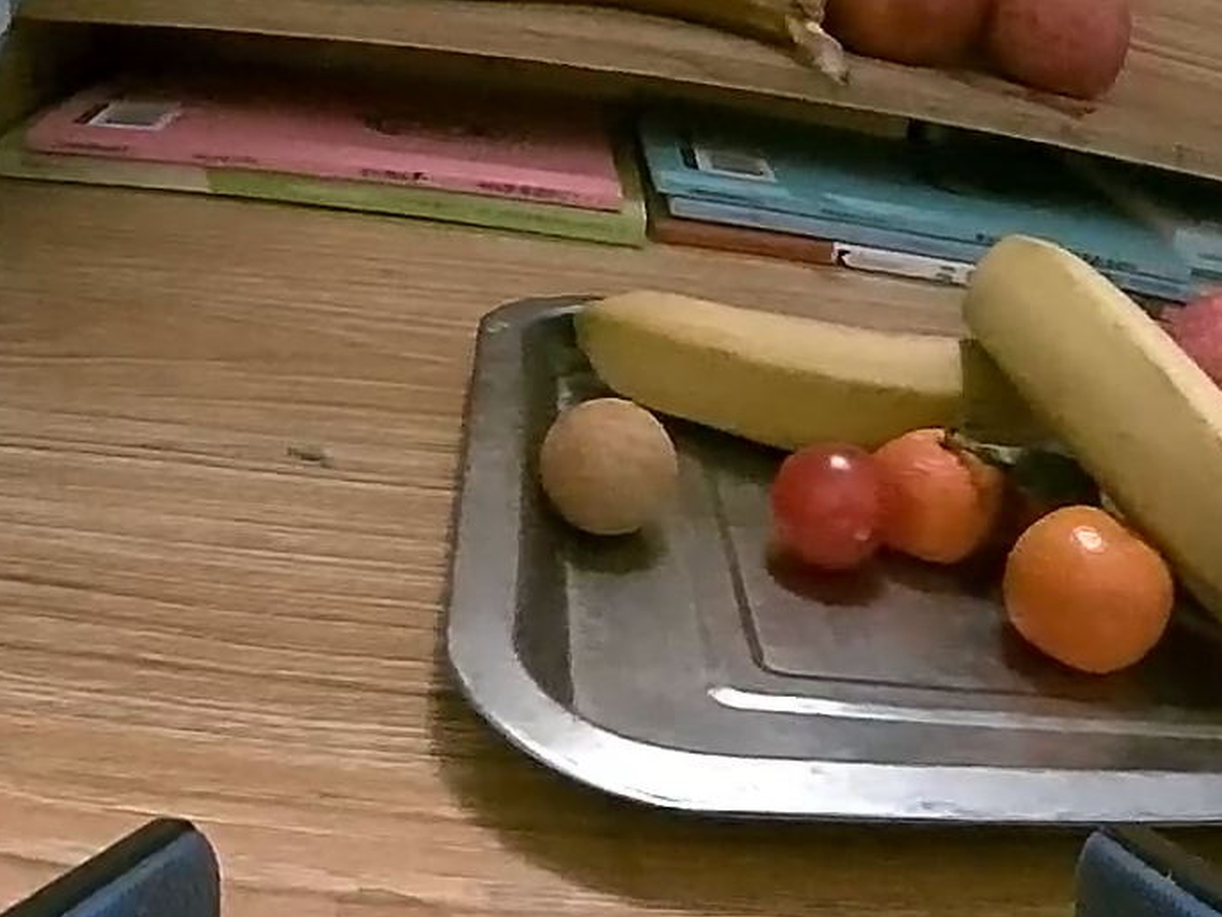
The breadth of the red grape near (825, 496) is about 2 cm.
